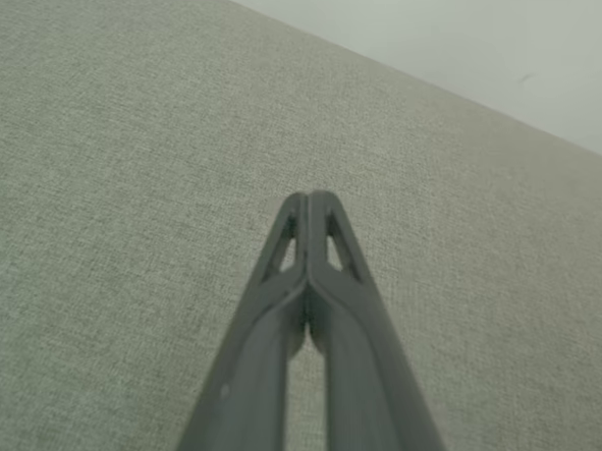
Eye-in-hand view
[INFO] the spot at (306, 153) depth from viewpoint: 27.5 cm
[INFO] estimated 3D distance, the spot at (306, 153) to the spot at (475, 240): 10.6 cm
[INFO] distance camera to the spot at (132, 145): 23.4 cm
[INFO] the spot at (23, 378) observed depth: 15.6 cm
[INFO] camera-to-spot at (446, 144) distance: 34.6 cm
